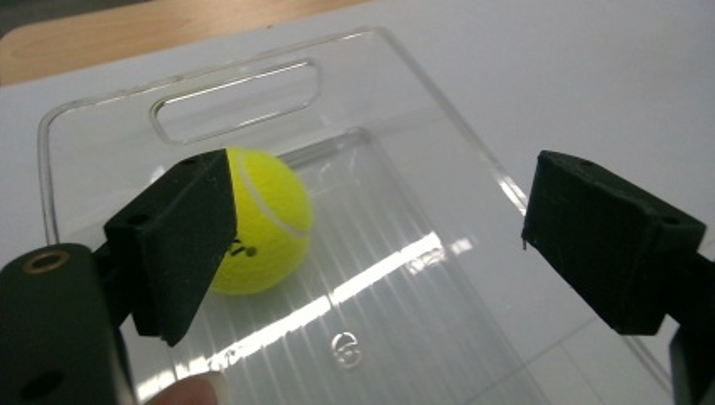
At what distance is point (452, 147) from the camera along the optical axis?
0.248m

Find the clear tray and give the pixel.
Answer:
(437,169)

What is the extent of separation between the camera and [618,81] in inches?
11.75

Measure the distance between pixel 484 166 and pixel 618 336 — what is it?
0.120 metres

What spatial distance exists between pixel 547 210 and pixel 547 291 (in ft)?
0.438

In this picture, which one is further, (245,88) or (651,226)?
(245,88)

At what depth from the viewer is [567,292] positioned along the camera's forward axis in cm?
20.3

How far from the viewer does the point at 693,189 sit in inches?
9.80

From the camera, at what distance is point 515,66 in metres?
0.297

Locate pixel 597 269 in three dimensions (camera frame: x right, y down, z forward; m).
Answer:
(0.051, 0.014, 0.078)

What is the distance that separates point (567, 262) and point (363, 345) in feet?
0.388

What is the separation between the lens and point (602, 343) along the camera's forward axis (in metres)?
0.191

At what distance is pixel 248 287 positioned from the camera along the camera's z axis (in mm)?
154

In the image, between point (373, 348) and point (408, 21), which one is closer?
point (373, 348)

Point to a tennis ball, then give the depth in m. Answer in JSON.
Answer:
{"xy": [257, 221], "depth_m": 0.144}

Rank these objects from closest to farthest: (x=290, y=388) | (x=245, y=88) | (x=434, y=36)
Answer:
(x=290, y=388) < (x=245, y=88) < (x=434, y=36)

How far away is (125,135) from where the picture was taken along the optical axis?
235 mm

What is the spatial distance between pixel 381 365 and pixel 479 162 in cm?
14.3

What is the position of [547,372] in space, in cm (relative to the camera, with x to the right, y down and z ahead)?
(9.4, 8.4, 18.1)
